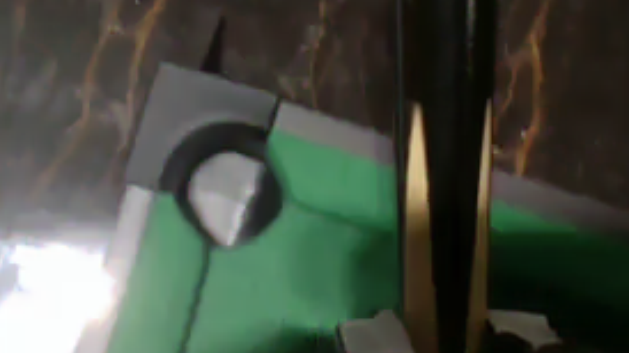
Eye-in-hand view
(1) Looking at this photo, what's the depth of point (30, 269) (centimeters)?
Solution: About 36 cm.
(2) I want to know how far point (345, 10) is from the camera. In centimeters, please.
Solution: Approximately 38 cm.
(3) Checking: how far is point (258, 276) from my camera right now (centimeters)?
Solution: It's roughly 33 cm from the lens.
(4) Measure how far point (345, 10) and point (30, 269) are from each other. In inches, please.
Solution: Straight line: 6 in.
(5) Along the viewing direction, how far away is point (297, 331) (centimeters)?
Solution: I'd estimate 32 cm.
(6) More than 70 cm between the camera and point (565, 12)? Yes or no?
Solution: no
